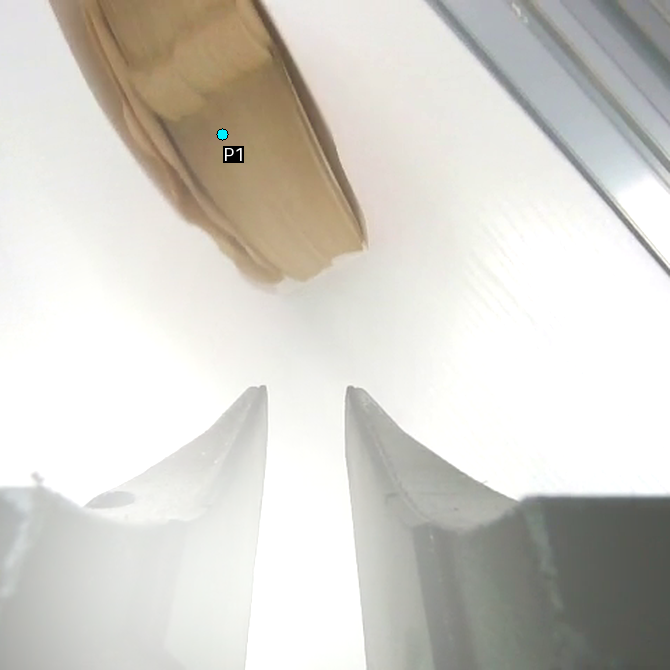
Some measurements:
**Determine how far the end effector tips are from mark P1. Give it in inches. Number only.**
4.1

